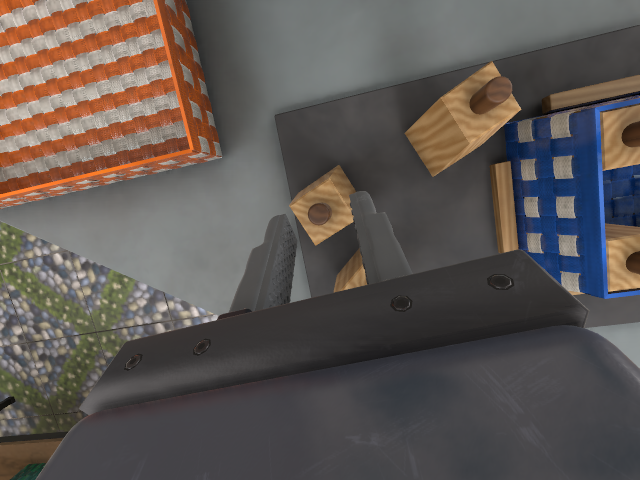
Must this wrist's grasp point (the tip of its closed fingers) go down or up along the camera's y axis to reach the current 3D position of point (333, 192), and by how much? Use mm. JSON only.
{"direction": "up", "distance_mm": 25}

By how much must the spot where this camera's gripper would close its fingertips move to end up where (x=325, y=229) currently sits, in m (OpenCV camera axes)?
(0.003, 0.004, 0.061)

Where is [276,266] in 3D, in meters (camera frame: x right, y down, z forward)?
(-0.018, 0.011, 0.115)

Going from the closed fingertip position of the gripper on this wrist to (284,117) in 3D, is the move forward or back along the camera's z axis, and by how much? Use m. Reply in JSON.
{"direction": "forward", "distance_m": 0.128}

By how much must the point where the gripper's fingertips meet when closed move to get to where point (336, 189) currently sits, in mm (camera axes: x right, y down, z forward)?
(12, -27, 56)

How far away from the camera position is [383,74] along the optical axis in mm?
277

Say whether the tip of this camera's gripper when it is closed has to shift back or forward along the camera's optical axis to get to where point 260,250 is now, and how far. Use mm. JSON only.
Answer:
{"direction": "back", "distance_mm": 30}

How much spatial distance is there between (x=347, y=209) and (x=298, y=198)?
1.61 inches

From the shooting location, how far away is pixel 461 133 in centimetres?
19.7

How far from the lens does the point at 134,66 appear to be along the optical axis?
0.30 m

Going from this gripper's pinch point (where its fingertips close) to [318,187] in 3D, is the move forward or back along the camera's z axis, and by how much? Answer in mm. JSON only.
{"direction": "forward", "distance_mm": 57}

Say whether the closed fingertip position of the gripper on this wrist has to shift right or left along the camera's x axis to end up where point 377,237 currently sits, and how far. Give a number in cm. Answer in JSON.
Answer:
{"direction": "right", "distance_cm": 2.1}

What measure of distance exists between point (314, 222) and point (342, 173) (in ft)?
0.33

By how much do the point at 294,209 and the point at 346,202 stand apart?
0.138ft

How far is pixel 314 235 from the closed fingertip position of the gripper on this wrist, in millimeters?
64

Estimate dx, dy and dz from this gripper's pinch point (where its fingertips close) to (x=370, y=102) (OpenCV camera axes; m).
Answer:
(0.050, -0.126, 0.116)

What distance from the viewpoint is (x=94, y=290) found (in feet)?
4.06

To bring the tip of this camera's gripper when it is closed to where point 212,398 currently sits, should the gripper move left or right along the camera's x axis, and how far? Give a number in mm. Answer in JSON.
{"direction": "left", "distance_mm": 23}

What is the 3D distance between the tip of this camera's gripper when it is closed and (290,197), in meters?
0.16

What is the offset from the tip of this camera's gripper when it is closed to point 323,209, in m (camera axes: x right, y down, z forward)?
(0.001, -0.009, 0.035)
